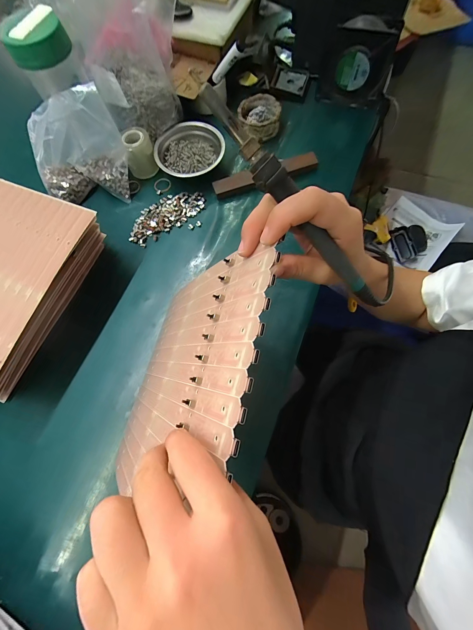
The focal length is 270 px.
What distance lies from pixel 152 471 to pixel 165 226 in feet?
1.405

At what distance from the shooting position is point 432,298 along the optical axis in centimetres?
32.8

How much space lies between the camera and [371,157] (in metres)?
0.886

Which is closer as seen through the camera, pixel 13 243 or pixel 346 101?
pixel 13 243

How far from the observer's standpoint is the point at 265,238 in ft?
0.598

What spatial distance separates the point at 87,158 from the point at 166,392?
19.33 inches

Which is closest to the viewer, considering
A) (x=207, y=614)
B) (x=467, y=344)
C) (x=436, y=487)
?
(x=207, y=614)

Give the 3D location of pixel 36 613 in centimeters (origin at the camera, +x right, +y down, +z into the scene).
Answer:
(-23.5, 35.2, 31.3)

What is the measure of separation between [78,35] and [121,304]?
0.424 meters

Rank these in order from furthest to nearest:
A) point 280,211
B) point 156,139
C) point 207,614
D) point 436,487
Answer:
point 156,139 → point 436,487 → point 280,211 → point 207,614

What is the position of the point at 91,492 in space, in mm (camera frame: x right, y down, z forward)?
(-195, 238, 358)

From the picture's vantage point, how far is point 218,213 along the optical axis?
0.491 meters

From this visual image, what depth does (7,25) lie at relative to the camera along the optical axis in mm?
354

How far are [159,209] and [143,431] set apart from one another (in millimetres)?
390

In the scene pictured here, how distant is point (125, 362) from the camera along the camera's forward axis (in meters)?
0.419

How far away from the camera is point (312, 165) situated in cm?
48.8

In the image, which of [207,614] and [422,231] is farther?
[422,231]

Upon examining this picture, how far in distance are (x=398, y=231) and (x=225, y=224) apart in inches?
25.10

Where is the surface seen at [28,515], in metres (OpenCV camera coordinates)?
(-0.278, 0.268, 0.356)

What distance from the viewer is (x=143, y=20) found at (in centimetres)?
39.6

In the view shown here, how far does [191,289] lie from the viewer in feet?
1.035

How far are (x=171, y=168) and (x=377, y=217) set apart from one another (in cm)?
66.3

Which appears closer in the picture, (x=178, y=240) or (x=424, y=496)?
(x=424, y=496)
